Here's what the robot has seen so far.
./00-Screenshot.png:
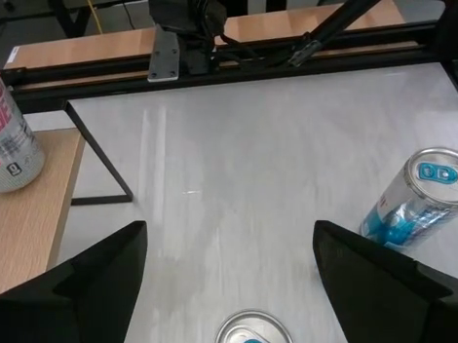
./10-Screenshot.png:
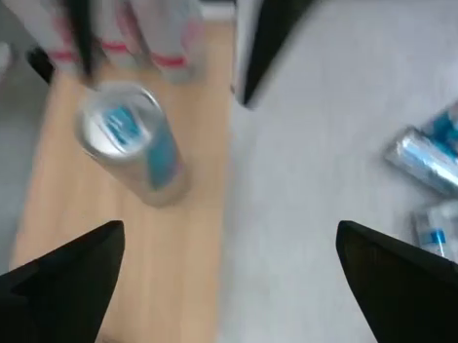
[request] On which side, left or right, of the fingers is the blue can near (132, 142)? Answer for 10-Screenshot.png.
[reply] With the gripper as reference, the blue can near (132, 142) sits to the left.
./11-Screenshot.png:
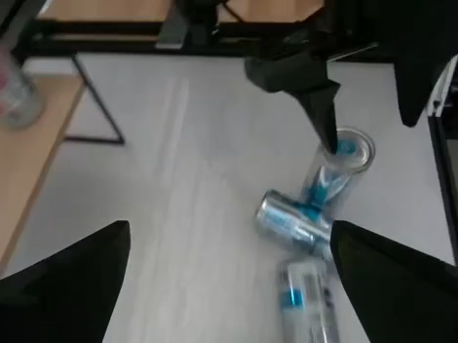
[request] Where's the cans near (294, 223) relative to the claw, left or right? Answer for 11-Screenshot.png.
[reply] To grasp the cans near (294, 223), the jaws have to slide right.
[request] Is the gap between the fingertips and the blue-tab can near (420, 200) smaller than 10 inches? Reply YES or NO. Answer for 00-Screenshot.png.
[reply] YES.
